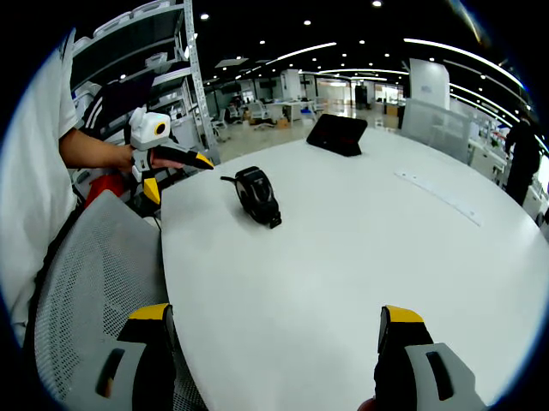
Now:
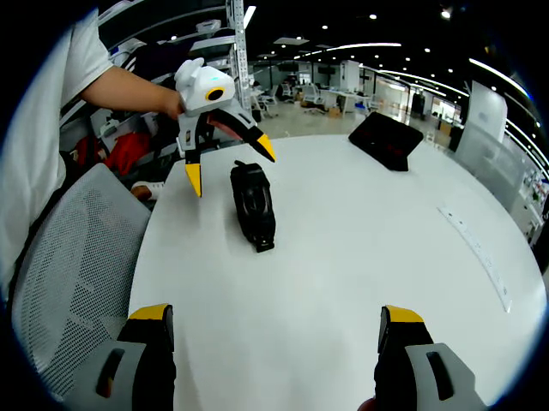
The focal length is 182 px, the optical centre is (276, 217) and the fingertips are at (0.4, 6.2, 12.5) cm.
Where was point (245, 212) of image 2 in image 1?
[257, 200]
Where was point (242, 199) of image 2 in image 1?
[252, 190]
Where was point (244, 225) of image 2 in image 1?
[254, 212]
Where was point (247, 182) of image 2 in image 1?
[249, 180]
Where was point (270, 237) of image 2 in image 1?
[278, 215]
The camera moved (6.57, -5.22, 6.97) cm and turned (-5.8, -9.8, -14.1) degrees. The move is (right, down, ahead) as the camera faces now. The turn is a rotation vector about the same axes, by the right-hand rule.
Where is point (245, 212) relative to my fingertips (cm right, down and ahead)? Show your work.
In image 1: (257, 200)
Lens distortion: small
Corrected for the turn = (257, 200) rotated by (5.8, 9.8, 14.1) degrees = (295, 181)
Disparity in x = 295 − 245 = 50 px
Pixels from centre = 295 − 276 = 19 px
Depth = (focal length × move right − pixels from centre × move ahead) ÷ disparity = (182 × 6.57 − 19 × 6.97) ÷ 50 = (1195.74 − 132.43) ÷ 50 = 1063.31 ÷ 50 = 21.3 cm
Right of the camera = (x − centre x) × depth ÷ focal length = (245 − 276) × 21.3 ÷ 182 = -3.6 cm
Down from the camera = (y − centre y) × depth ÷ focal length = (212 − 217) × 21.3 ÷ 182 = -0.6 cm
From the fingertips = (right, down, depth) − fingertips = (-3.6, -0.6, 21.3) − (0.4, 6.2, 12.5) = (-4.0, -6.8, 8.8) cm
Would closing now pinch that exact spot? no
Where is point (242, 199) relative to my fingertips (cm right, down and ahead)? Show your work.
In image 1: (252, 190)
Lens distortion: small
Corrected for the turn = (252, 190) rotated by (5.8, 9.8, 14.1) degrees = (293, 170)
Disparity in x = 293 − 242 = 51 px
Pixels from centre = 293 − 276 = 17 px
Depth = (focal length × move right − pixels from centre × move ahead) ÷ disparity = (182 × 6.57 − 17 × 6.97) ÷ 51 = (1195.74 − 118.49) ÷ 51 = 1077.25 ÷ 51 = 21.1 cm
Right of the camera ≈ -4.1 cm
Down from the camera ≈ -2.2 cm
From the fingertips = (right, down, depth) − fingertips = (-4.1, -2.2, 21.1) − (0.4, 6.2, 12.5) = (-4.5, -8.4, 8.6) cm
Would closing now pinch that exact spot? no
